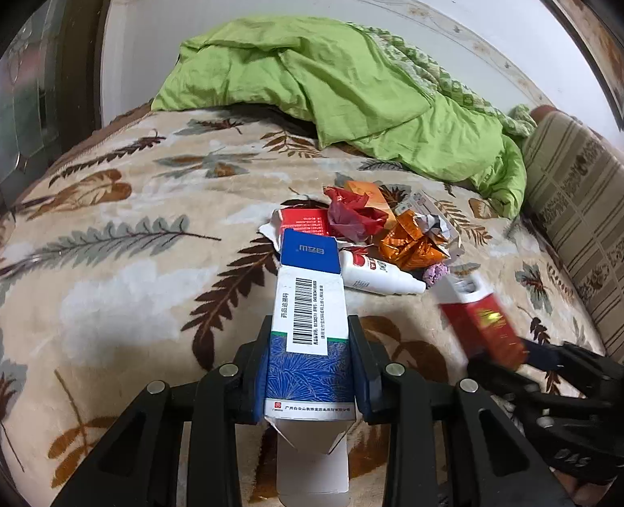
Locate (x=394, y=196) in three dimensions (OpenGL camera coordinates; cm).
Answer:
(13.9, 9.5, -39.3)

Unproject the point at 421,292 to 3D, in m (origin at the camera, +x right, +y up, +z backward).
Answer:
(0.111, -0.039, -0.233)

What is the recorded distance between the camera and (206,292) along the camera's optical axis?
0.173 metres

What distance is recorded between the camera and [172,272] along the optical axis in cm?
17.6

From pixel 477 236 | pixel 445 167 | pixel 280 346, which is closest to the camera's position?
pixel 280 346

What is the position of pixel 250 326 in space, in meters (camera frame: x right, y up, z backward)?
(-0.043, -0.051, -0.164)

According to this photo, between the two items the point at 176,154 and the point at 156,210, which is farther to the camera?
the point at 176,154

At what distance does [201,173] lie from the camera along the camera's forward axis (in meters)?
0.292

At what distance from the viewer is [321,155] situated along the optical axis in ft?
1.445

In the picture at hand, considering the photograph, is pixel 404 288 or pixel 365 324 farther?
pixel 404 288

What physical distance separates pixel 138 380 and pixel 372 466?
0.152 metres

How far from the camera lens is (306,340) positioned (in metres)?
0.098

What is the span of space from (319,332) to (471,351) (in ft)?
0.331

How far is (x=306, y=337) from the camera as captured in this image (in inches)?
3.89

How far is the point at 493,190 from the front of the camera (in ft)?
1.912

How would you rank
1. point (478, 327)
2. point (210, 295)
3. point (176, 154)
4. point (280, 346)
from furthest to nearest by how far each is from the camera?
point (176, 154)
point (210, 295)
point (478, 327)
point (280, 346)

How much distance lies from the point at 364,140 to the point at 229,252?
425 millimetres

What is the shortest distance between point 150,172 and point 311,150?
0.954ft

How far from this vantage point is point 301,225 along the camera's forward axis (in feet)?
0.800

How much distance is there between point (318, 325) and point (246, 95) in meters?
0.486

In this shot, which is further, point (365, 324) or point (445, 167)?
point (445, 167)

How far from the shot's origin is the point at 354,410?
0.263ft

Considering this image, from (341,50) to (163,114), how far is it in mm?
426
